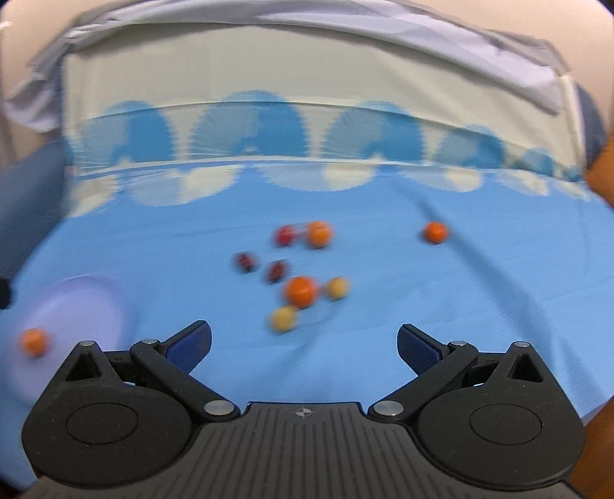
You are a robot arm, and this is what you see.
1. If this photo were rotated 180 degrees, would the blue cloth near [523, 267] end up right of centre?
no
2. If the camera swivels sideways, in which direction, left or right, does the blue cloth near [523, 267] get centred before it is lost?
right
